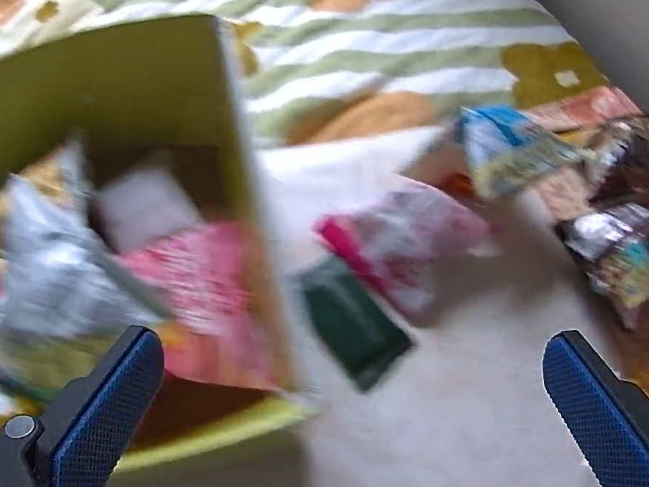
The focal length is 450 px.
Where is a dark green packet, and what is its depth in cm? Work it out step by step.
Location: (356, 327)
Edges: (305, 269), (390, 371)
Span in the image = sqrt((390 - 305)**2 + (371 - 269)**2) = 133 px
True span ~ 9.6 cm
Distance = focal length * true span / span in the image = 450 * 9.6 / 133 = 32.5 cm
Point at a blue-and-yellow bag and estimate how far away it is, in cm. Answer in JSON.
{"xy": [517, 150], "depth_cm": 33.2}
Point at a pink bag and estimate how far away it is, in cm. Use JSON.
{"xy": [400, 239], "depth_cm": 32.2}
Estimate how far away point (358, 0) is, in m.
0.924
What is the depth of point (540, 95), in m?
0.775
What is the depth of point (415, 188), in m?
0.332
